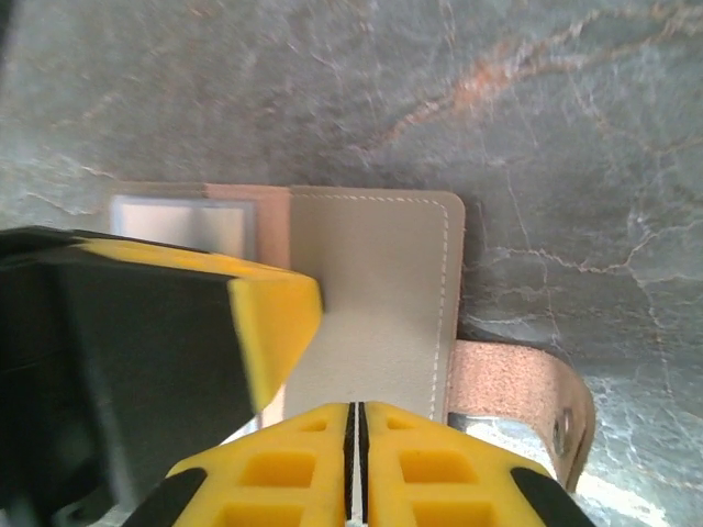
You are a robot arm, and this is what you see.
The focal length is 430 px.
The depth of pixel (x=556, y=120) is 4.2in.
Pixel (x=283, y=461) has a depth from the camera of 2.8in.
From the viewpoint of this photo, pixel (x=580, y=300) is 4.3in away.
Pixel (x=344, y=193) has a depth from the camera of 5.4in.
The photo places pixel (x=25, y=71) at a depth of 8.5in.
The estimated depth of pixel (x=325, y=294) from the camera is 5.6in.
